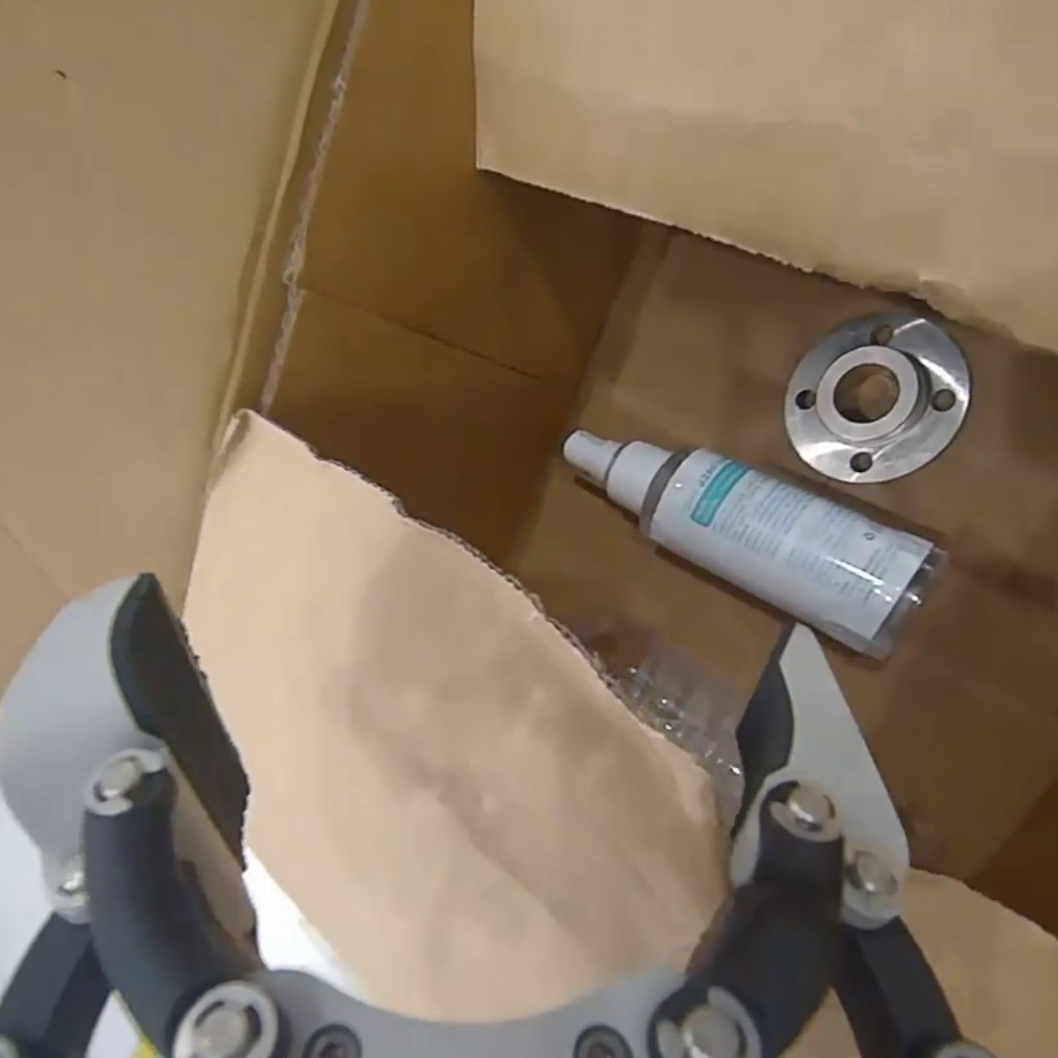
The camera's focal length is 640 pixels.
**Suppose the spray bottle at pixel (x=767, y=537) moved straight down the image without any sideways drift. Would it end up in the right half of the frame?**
Yes.

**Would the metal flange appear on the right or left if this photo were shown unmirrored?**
Right.

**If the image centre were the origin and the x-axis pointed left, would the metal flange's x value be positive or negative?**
Negative.

